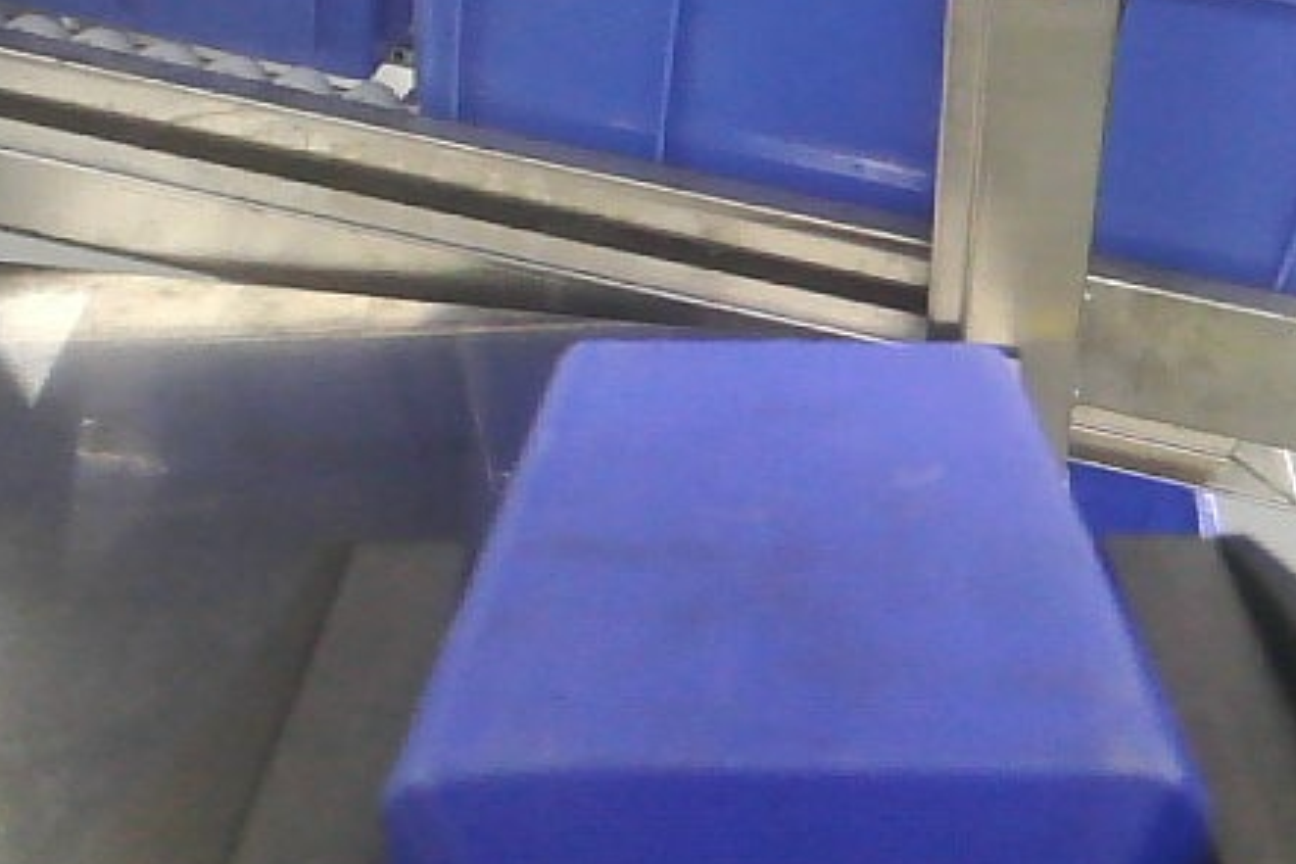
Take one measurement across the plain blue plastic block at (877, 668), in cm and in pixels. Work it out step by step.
Actual size ~ 3.9 cm
Opposite edges: (439, 668), (1144, 668)
Size in pixels = 1144 - 439 = 705 px
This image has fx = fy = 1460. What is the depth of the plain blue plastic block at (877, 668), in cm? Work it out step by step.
Distance = focal length * actual size / size in pixels = 1460 * 3.9 / 705 = 8.1 cm
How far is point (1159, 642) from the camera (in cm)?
9.7
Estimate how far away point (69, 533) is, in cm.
50.1
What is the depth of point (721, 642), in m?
0.084
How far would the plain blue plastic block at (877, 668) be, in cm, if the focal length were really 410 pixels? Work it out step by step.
Distance = focal length * actual size / size in pixels = 410 * 3.9 / 705 = 2.3 cm
